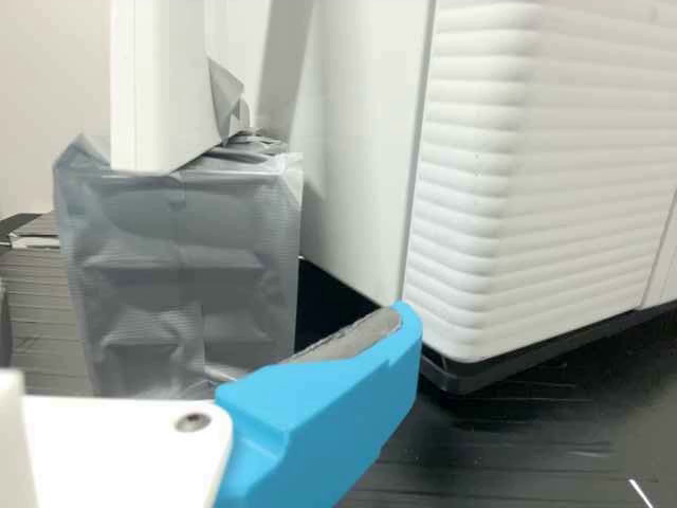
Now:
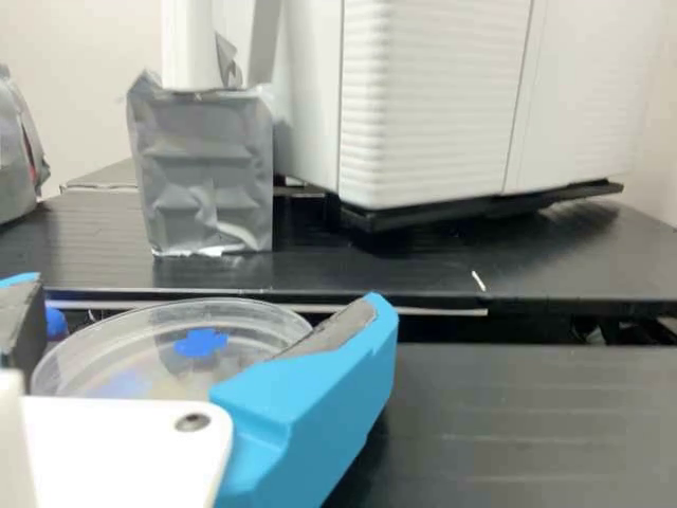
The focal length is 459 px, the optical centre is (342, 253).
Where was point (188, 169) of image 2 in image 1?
[159, 287]
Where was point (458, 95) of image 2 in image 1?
[612, 178]
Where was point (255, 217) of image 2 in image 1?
[267, 355]
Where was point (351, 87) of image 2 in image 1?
[438, 167]
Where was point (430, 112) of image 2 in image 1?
[568, 209]
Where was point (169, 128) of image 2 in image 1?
[127, 225]
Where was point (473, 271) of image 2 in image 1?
[631, 472]
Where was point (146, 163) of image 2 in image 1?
[89, 279]
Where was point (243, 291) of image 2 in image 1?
out of view
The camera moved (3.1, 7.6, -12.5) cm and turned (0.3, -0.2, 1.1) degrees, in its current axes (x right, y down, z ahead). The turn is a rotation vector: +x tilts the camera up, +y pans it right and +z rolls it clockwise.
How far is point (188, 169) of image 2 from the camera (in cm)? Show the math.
Match in image 1: (159, 287)
Lens distortion: small
Without the rotation = (159, 287) rotated by (-0.3, 0.2, -1.1) degrees = (161, 293)
Shift in y = 293 − 169 = 124 px
Pixels from centre = 293 − 253 = 40 px
Depth = (focal length × move down − pixels from centre × move ahead) ÷ shift = (459 × 7.6 − 40 × (-12.5)) ÷ 124 = (3488.4 − (-500)) ÷ 124 = 3988.4 ÷ 124 = 32.2 cm
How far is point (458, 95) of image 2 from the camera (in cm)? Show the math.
Match in image 1: (612, 178)
Lens distortion: small
Without the rotation = (612, 178) rotated by (-0.3, 0.2, -1.1) degrees = (612, 175)
Shift in x = 612 − 458 = 154 px
Pixels from centre = 612 − 342 = 270 px
Depth = (focal length × move right − pixels from centre × move ahead) ÷ shift = (459 × 3.1 − 270 × (-12.5)) ÷ 154 = (1422.9 − (-3375)) ÷ 154 = 4797.9 ÷ 154 = 31.2 cm
